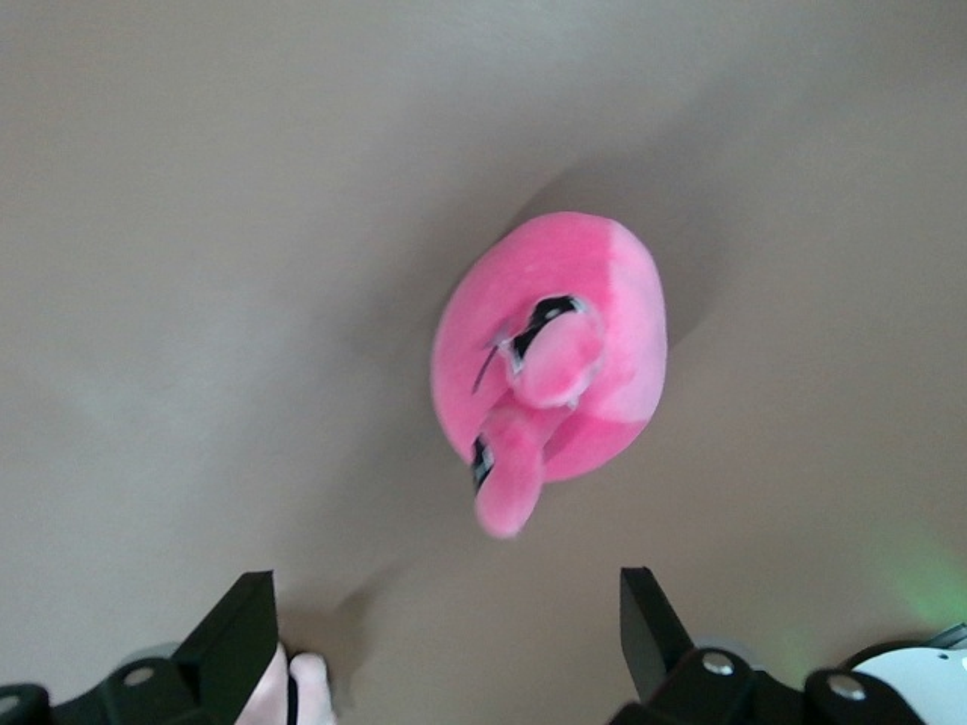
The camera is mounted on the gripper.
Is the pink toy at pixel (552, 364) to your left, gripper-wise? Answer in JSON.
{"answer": false}

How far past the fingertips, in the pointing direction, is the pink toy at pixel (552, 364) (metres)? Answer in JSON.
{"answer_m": 0.112}

